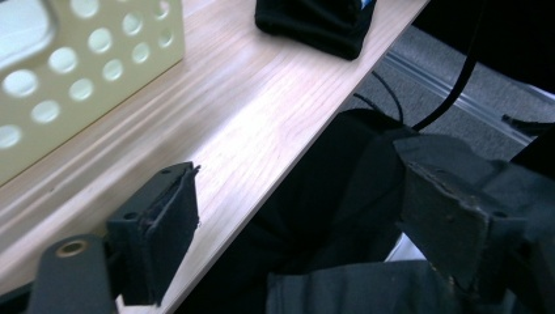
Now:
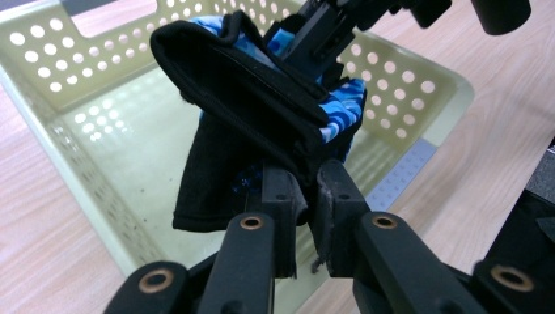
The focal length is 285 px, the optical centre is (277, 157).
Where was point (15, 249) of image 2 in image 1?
out of view
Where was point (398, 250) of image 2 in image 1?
on the gripper
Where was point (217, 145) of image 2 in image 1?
out of view
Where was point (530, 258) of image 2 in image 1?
[381, 188]
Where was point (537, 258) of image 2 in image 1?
[387, 187]
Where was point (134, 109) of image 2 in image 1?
out of view
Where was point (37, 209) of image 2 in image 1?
out of view
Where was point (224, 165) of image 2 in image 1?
out of view
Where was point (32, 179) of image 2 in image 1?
out of view
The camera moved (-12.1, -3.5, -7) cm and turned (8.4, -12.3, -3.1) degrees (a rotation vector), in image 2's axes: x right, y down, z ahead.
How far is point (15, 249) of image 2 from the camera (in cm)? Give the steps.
Match in image 1: out of view, so can't triangulate
Depth by eye ≈ 19.2 cm
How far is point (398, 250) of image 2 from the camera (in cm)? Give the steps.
Match in image 1: it moves with the camera, so can't triangulate
Depth by eye ≈ 5.9 cm
